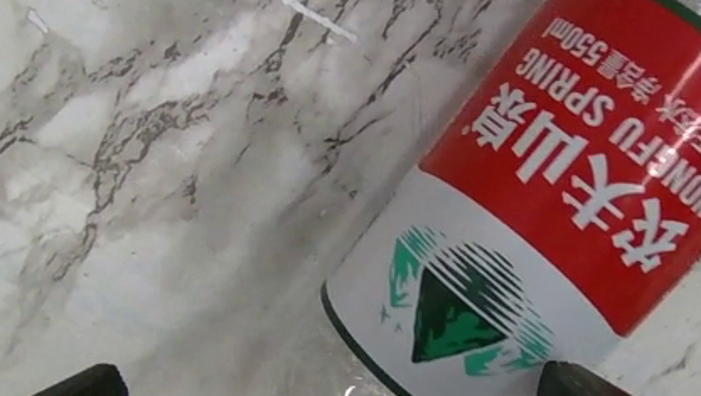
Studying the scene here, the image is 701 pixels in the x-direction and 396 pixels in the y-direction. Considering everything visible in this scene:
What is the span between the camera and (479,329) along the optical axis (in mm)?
142

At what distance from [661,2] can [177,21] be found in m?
0.116

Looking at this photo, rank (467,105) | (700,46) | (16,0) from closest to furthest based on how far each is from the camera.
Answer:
(700,46) < (467,105) < (16,0)

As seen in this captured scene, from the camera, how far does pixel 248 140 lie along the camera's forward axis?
0.654 feet

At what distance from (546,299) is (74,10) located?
13.8 centimetres

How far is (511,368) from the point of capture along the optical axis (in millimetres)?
143

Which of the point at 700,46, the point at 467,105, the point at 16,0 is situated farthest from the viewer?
the point at 16,0

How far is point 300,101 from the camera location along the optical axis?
19.7 cm

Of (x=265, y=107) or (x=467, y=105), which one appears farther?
(x=265, y=107)

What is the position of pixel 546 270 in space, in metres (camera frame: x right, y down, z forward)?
(0.038, 0.014, 0.139)

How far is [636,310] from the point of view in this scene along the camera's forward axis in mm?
145

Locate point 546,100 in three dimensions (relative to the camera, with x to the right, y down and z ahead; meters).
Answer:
(0.038, -0.018, 0.142)

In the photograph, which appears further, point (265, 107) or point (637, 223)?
point (265, 107)

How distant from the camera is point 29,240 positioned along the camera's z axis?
20.6 centimetres

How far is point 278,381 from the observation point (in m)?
0.214

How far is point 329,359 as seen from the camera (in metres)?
0.212

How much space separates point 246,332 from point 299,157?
54 millimetres

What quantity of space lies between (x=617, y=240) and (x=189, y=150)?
11.5 cm

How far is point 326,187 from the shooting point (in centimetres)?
20.2

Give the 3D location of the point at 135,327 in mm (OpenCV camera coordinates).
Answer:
(-63, 38, 211)

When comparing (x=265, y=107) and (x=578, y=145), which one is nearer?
(x=578, y=145)

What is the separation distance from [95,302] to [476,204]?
0.122m

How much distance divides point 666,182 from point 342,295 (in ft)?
0.225
